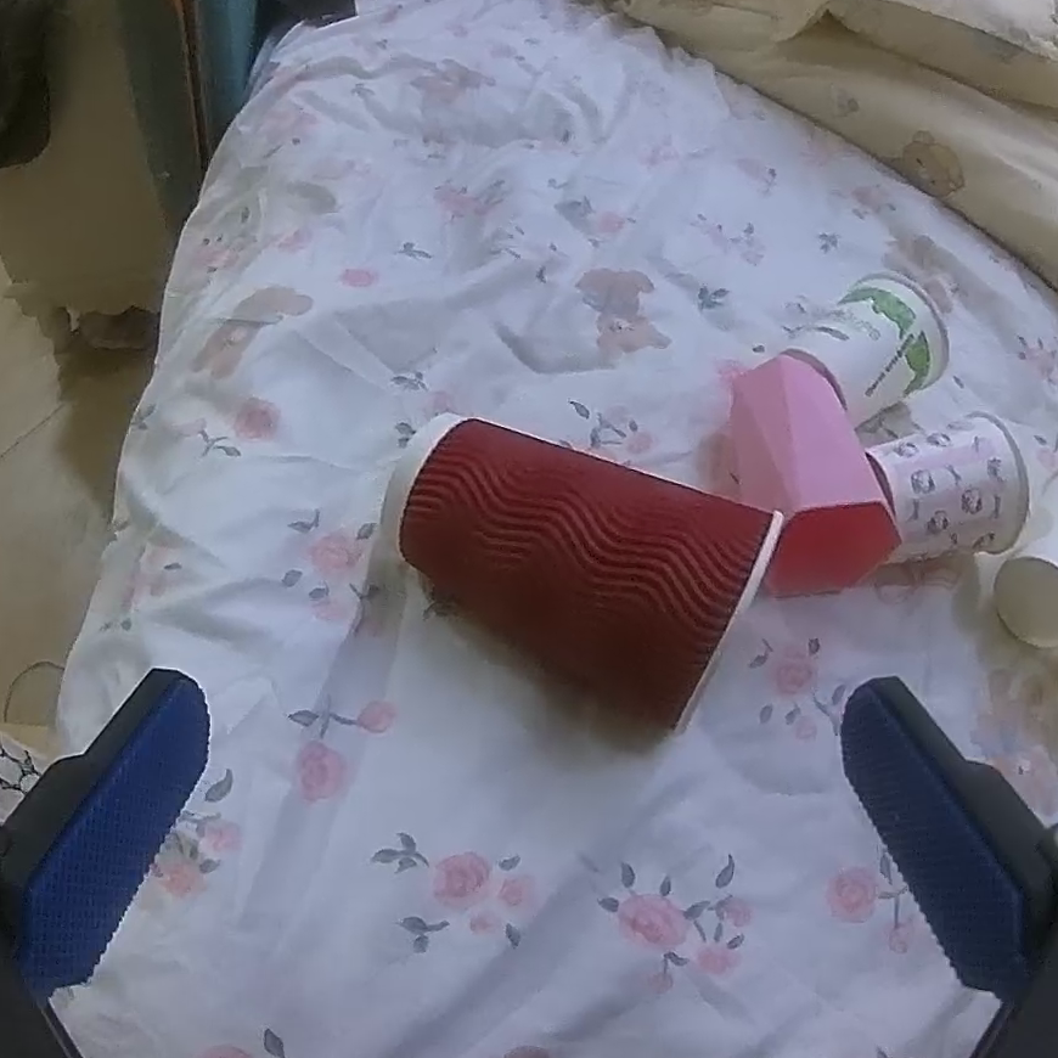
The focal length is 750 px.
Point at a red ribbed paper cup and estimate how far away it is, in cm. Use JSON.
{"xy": [609, 570], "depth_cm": 23.1}
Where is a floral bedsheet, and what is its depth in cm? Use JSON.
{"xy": [440, 933], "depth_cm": 20.1}
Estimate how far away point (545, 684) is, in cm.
26.9
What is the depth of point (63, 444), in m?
0.872
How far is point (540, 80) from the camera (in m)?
0.554
